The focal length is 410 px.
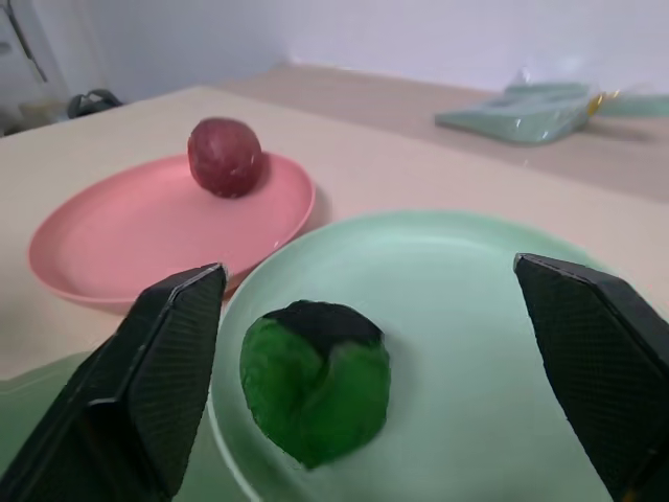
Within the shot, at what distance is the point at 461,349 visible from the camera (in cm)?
19.0

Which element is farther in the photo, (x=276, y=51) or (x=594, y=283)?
(x=276, y=51)

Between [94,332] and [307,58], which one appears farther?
[307,58]

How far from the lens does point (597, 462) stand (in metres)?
0.07

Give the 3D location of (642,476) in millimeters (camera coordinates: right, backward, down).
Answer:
(46, -62, 34)

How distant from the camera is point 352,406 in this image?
14.0cm

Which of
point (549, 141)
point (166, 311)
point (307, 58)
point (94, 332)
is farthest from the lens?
point (307, 58)

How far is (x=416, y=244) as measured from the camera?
0.25 meters

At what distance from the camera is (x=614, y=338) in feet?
0.22

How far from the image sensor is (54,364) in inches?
8.17

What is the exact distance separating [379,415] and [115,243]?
0.778ft

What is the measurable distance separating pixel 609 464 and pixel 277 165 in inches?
12.25

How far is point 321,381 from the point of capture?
0.450ft

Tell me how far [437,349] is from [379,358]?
55 mm

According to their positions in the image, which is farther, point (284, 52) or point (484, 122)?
point (284, 52)

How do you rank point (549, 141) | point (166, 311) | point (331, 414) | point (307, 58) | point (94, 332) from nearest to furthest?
point (166, 311) < point (331, 414) < point (94, 332) < point (549, 141) < point (307, 58)

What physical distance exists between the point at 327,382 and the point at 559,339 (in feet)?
0.25

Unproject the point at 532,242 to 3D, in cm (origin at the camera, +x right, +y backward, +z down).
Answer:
(11.1, -22.9, -0.4)

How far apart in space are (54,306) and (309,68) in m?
0.62

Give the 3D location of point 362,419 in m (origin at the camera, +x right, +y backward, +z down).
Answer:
(0.010, -0.143, 0.059)

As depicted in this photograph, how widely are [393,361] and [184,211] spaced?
0.22 m

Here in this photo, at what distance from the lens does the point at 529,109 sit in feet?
1.33

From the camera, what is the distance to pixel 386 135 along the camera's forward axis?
436 millimetres
